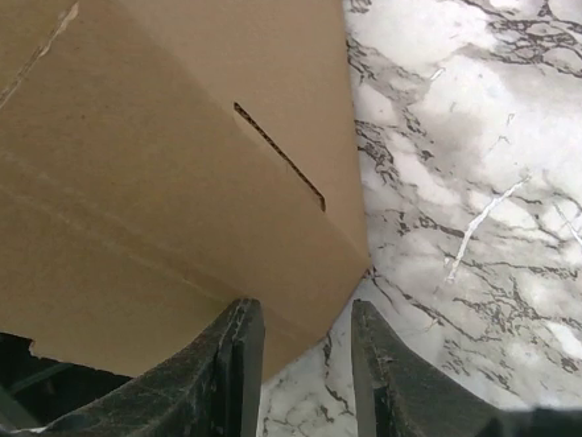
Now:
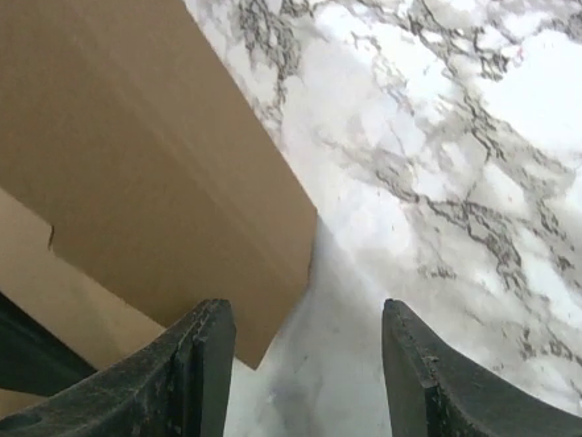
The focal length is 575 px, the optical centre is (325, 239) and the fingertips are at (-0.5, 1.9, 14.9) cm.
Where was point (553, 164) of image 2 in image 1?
[413, 76]
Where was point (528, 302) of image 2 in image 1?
[401, 191]
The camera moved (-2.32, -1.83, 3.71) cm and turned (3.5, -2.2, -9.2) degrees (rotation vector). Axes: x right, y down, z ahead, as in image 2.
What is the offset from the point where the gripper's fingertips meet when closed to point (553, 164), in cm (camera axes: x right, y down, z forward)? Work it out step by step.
Same point in image 1: (413, 76)
Lens distortion: small
With the camera's turn undone = (413, 76) rotated by (-3.5, 2.2, 9.2) degrees = (456, 130)
Disparity in x = 456 - 553 = -97 px
Pixels from centre = 456 - 325 = 131 px
Depth = (focal length * move right - pixels from centre * move ahead) / disparity = (575 * (-2.32) - 131 * 3.71) / (-97) = (-1334 - 486.01) / (-97) = -1820.01 / (-97) = 18.8 cm
Right of the camera = (x - centre x) * depth / focal length = (553 - 325) * 18.8 / 575 = 7.5 cm
Down from the camera = (y - centre y) * depth / focal length = (164 - 239) * 18.8 / 575 = -2.5 cm
From the fingertips = (right, down, depth) - fingertips = (7.5, -2.5, 18.8) - (-0.5, 1.9, 14.9) = (8.0, -4.4, 3.9) cm
Is that point where the fingertips would close? no
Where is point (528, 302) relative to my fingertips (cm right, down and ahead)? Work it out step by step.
Same point in image 1: (401, 191)
Lens distortion: small
With the camera's turn undone = (401, 191) rotated by (-3.5, 2.2, 9.2) degrees = (427, 240)
Disparity in x = 427 - 528 = -101 px
Pixels from centre = 427 - 325 = 102 px
Depth = (focal length * move right - pixels from centre * move ahead) / disparity = (575 * (-2.32) - 102 * 3.71) / (-101) = (-1334 - 378.42) / (-101) = -1712.42 / (-101) = 17.0 cm
Right of the camera = (x - centre x) * depth / focal length = (528 - 325) * 17.0 / 575 = 6.0 cm
Down from the camera = (y - centre y) * depth / focal length = (302 - 239) * 17.0 / 575 = 1.9 cm
From the fingertips = (right, down, depth) - fingertips = (6.0, 1.9, 17.0) - (-0.5, 1.9, 14.9) = (6.5, 0.0, 2.1) cm
Is that point where the fingertips would close? no
